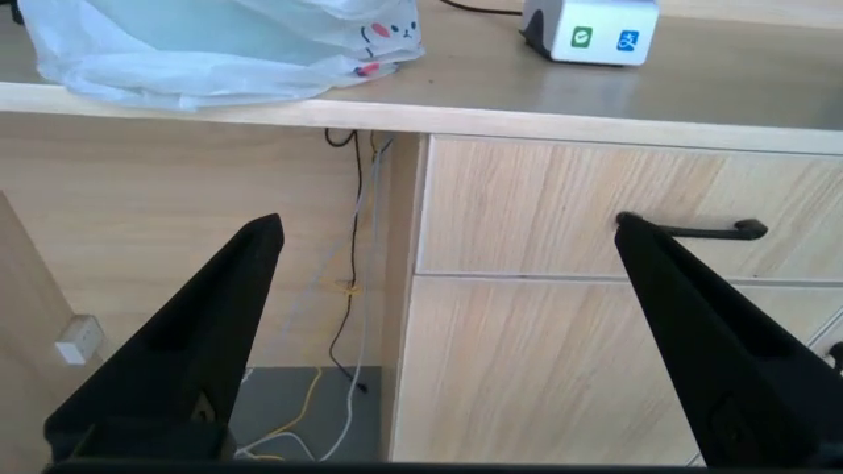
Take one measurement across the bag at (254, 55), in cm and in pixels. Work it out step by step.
Physical size: about 26.2 cm
Edge pixels: (37, 55), (420, 55)
Size in pixels = 420 - 37 = 383 px
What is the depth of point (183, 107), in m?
0.244
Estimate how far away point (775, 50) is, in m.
0.535
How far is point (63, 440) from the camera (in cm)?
6.3
